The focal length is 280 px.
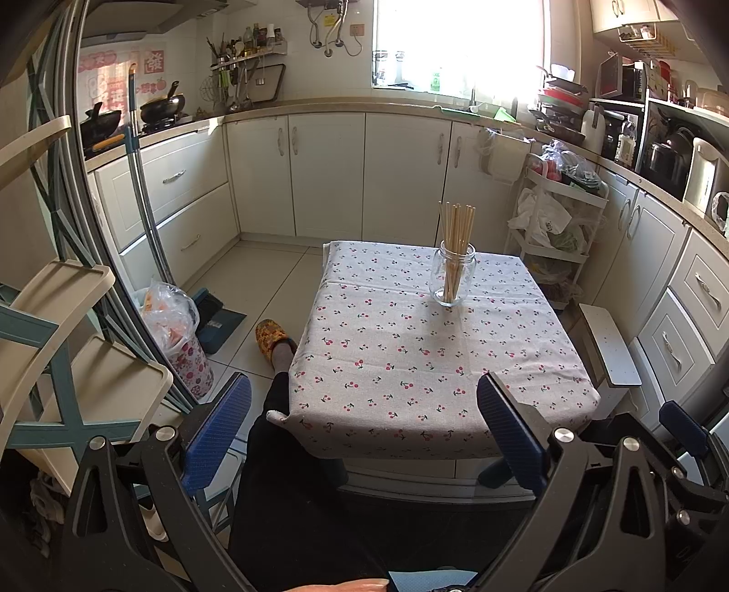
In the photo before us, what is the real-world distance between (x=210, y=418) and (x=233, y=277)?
1.39 metres

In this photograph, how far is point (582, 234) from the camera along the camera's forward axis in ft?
2.89

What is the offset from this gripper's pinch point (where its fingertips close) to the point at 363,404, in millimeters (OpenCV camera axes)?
(2, 114, 236)

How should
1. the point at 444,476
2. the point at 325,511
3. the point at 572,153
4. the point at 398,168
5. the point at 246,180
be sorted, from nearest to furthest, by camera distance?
the point at 325,511 → the point at 444,476 → the point at 572,153 → the point at 398,168 → the point at 246,180

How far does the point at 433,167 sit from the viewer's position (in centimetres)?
112.8

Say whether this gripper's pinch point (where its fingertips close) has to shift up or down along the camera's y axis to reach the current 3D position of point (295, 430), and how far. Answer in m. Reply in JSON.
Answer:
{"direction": "down", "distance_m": 0.153}

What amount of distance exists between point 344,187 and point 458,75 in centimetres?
105.0

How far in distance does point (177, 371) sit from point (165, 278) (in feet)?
1.00

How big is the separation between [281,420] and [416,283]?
395 millimetres

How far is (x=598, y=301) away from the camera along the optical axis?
0.90 metres

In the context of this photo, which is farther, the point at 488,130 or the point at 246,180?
the point at 246,180

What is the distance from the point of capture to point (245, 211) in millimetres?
1459

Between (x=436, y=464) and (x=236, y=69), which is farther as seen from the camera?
(x=236, y=69)

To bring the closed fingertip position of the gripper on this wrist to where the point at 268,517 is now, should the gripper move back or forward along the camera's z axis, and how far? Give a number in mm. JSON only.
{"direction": "forward", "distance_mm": 128}

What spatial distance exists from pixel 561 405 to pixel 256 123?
1.53m

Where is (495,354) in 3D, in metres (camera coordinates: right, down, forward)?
(0.232, 0.101, 0.444)

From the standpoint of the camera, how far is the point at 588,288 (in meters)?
0.98

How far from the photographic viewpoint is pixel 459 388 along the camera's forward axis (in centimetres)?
39.0

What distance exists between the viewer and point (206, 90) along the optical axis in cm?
128.6

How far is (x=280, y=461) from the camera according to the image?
1.156ft

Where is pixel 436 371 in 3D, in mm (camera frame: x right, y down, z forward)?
(115, 118, 417)

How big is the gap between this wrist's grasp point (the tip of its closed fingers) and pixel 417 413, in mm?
269

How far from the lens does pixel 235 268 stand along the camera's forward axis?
1.38m

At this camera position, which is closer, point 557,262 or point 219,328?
point 219,328

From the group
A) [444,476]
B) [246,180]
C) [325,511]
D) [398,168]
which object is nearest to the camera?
[325,511]

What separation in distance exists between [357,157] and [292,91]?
835 millimetres

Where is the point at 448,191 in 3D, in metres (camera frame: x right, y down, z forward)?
(0.391, -0.477, 1.181)
